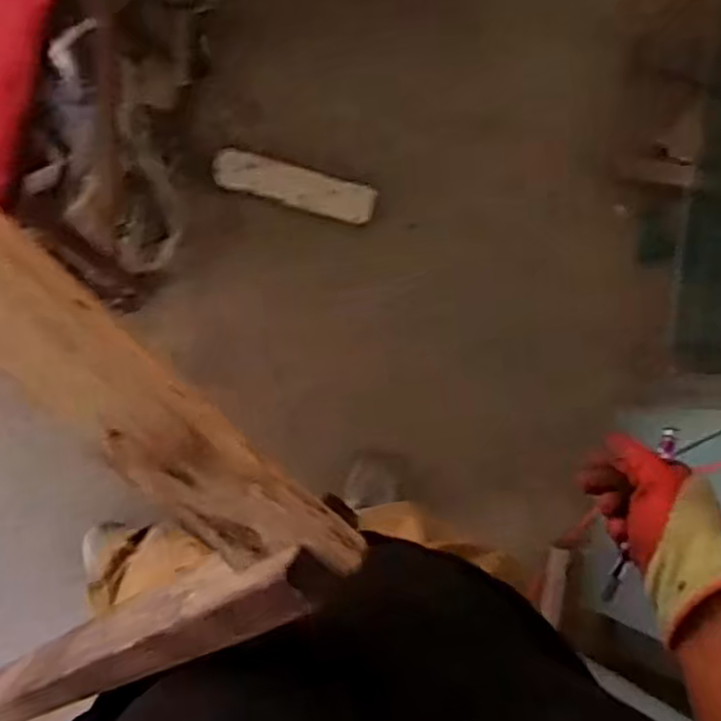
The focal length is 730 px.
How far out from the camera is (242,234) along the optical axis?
5.200ft

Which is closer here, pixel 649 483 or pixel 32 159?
pixel 649 483

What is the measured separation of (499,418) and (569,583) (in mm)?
392

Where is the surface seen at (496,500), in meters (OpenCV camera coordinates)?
(0.309, 0.320, 1.663)

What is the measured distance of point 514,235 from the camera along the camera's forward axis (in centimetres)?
165.4

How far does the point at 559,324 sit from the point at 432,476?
17.70 inches

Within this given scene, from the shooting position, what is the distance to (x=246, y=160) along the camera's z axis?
1.554 metres

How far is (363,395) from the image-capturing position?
1.722m

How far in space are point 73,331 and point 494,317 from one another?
1.448 m

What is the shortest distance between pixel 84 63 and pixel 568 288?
1.043 metres

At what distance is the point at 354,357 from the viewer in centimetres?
170.1

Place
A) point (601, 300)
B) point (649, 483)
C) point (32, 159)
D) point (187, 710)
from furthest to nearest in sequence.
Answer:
1. point (601, 300)
2. point (32, 159)
3. point (649, 483)
4. point (187, 710)

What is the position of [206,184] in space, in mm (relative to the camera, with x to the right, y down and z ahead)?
(-325, -371, 1538)

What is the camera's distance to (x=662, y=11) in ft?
5.793

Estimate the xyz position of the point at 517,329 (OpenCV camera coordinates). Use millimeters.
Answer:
(354, -70, 1645)

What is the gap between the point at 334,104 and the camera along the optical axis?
165.2cm

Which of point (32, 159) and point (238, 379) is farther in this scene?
point (238, 379)

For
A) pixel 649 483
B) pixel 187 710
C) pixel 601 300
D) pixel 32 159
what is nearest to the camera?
pixel 187 710

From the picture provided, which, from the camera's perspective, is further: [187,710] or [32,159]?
[32,159]

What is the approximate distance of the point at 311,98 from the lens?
166.0 cm

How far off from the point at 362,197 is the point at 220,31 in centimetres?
52.8

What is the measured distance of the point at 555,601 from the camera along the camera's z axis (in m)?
1.587

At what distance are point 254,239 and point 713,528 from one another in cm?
120.0
